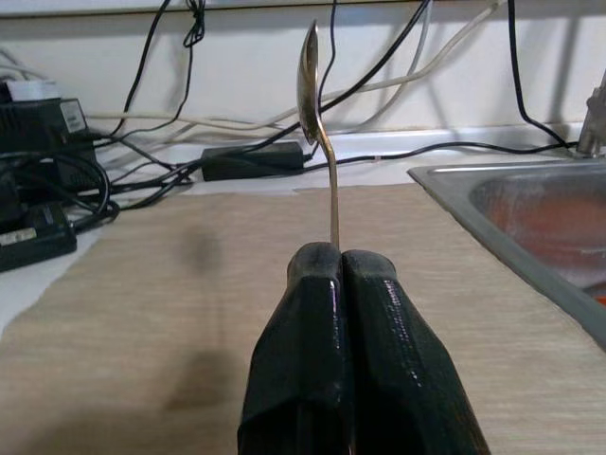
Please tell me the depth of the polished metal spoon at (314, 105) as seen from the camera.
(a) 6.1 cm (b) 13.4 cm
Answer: b
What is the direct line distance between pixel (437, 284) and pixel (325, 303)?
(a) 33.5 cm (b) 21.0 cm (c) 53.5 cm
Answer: b
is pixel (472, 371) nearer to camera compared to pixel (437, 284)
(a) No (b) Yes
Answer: b
